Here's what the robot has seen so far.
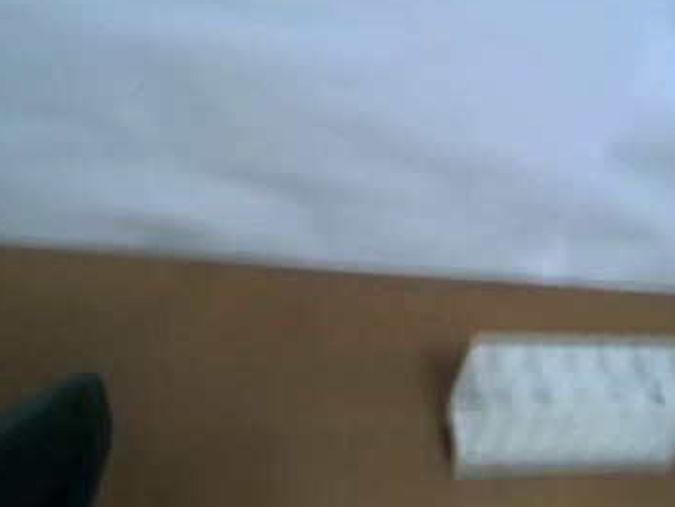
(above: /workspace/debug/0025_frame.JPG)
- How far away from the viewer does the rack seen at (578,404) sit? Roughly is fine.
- Approximately 43 centimetres
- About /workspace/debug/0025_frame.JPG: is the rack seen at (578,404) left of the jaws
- Nope
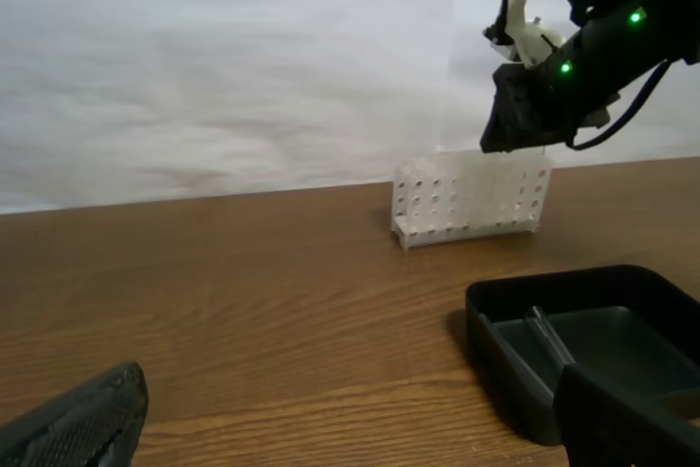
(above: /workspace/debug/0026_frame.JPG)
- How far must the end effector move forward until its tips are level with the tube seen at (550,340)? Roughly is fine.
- Approximately 21 centimetres
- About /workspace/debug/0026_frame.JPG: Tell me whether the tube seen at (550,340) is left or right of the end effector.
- Right
